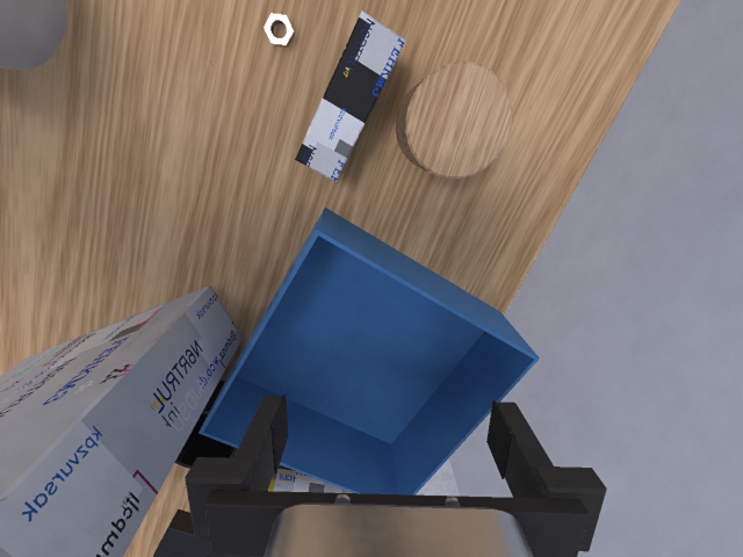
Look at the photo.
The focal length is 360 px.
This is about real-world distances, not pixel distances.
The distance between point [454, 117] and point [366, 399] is 209 mm.
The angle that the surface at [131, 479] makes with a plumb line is 0°.
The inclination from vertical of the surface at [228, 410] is 0°.
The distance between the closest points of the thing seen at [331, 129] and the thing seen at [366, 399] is 22 mm.
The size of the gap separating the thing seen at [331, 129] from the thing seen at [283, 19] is 30 mm.
